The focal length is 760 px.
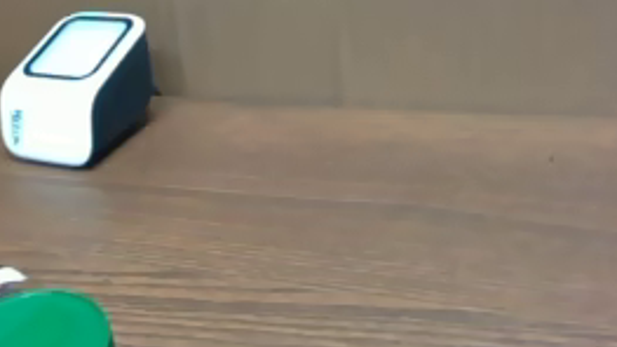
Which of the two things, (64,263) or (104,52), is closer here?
(64,263)

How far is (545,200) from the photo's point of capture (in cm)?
50.4

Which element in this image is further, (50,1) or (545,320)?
(50,1)

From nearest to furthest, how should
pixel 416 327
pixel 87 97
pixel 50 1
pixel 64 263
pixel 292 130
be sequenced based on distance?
pixel 416 327
pixel 64 263
pixel 87 97
pixel 292 130
pixel 50 1

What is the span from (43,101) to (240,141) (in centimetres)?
15.7

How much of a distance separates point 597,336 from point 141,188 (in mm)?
309

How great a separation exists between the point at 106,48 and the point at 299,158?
17.7 cm

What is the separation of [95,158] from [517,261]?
0.325 m

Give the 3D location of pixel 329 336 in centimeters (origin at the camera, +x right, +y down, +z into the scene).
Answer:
(0.9, 8.2, 39.5)

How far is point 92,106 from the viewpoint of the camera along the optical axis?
0.552m

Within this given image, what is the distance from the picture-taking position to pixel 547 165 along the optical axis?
545mm

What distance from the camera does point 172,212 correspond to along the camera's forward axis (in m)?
0.511

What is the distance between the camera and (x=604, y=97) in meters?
0.604

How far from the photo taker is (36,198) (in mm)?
537

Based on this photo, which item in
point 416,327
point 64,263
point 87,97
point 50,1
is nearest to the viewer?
point 416,327

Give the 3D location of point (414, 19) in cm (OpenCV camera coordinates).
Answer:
(8.1, -12.2, 61.0)

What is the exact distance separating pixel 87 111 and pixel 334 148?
0.187 m

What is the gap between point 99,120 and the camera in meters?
0.568

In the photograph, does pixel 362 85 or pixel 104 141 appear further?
pixel 362 85

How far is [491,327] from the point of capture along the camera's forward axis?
0.399m

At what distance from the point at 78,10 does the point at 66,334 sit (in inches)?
19.20

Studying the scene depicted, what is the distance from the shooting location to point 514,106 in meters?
0.624

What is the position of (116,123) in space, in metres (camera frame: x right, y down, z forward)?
(-0.155, -0.040, 0.596)
